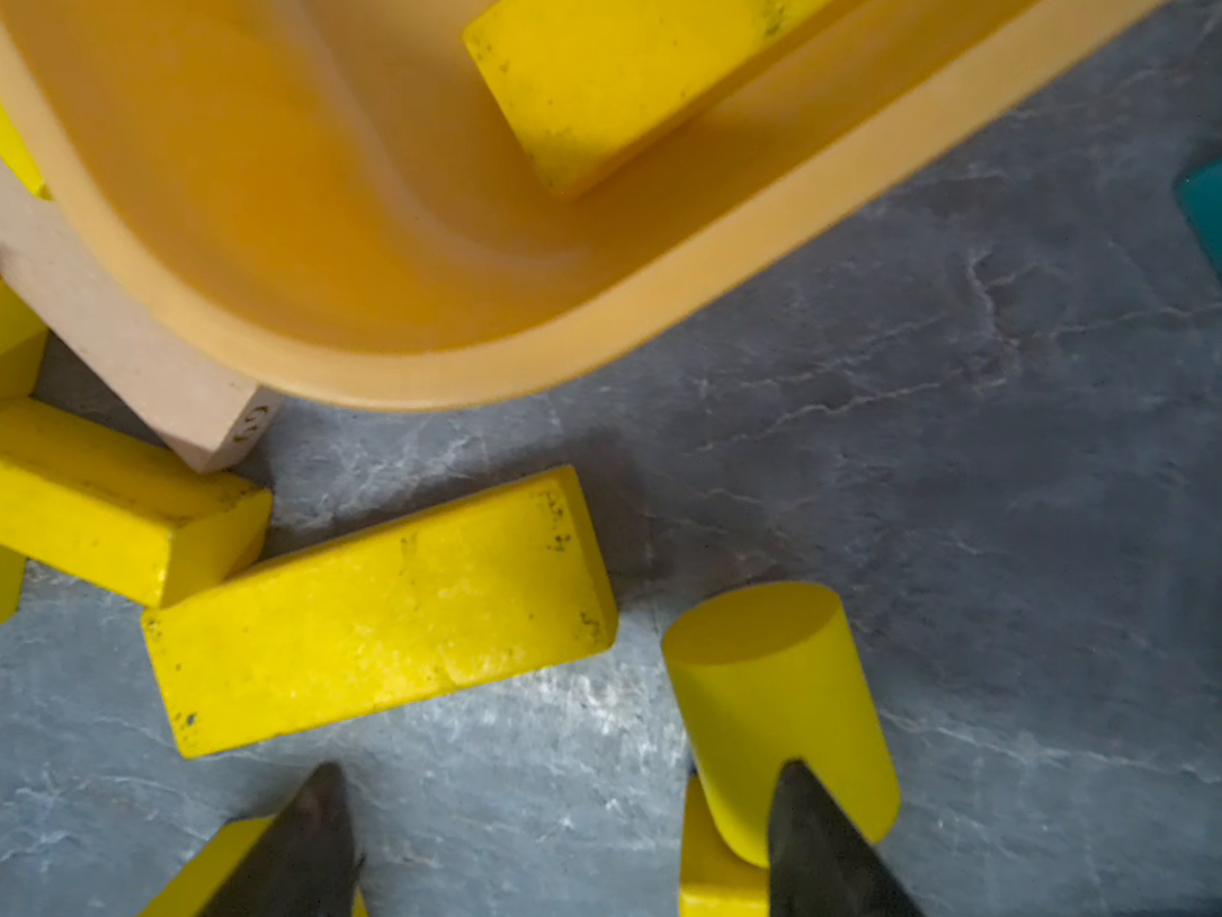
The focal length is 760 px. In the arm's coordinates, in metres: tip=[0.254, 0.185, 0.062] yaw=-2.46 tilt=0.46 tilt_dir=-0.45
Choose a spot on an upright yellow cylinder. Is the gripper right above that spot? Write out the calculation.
Upright yellow cylinder: at (765, 694)
Spot straight below the gripper: (610, 654)
Error right in the image: about 0.026 m
Error up in the image: about 0.008 m (measured in the arm's xy plane; from this camera angle, the point appears below the landing spot)
Image right, in the arm's axes = (cos(yaw), sin(yaw)) = (cos(-2.46), sin(-2.46)) = (-0.777, -0.630)
Image up, in the arm's axes = (-sin(yaw), cos(yaw)) = (0.630, -0.777)
Move = error right * image right + error up * image up = 0.026 * (-0.777, -0.630) + 0.008 * (0.630, -0.777) = (-0.015, -0.023) m
New position = tip + move = (0.254, 0.185) + (-0.015, -0.023) = (0.239, 0.162) m
Length of the move = sqrt((-0.015)^2 + (-0.023)^2) = 0.027 m
Lined up (within 0.02 m)? 0.027 >= 0.02, so no
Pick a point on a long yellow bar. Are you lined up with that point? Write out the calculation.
Long yellow bar: at (377, 614)
Spot straight below the gripper: (610, 654)
Error right in the image: about -0.040 m
Error up in the image: about 0.009 m
Image right, in the arm's axes = (cos(yaw), sin(yaw)) = (cos(-2.46), sin(-2.46)) = (-0.777, -0.630)
Image up, in the arm's axes = (-sin(yaw), cos(yaw)) = (0.630, -0.777)
Move = error right * image right + error up * image up = -0.040 * (-0.777, -0.630) + 0.009 * (0.630, -0.777) = (0.037, 0.018) m
New position = tip + move = (0.254, 0.185) + (0.037, 0.018) = (0.291, 0.203) m
Length of the move = sqrt(0.037^2 + 0.018^2) = 0.041 m
Lined up (within 0.02 m)? 0.041 >= 0.02, so no
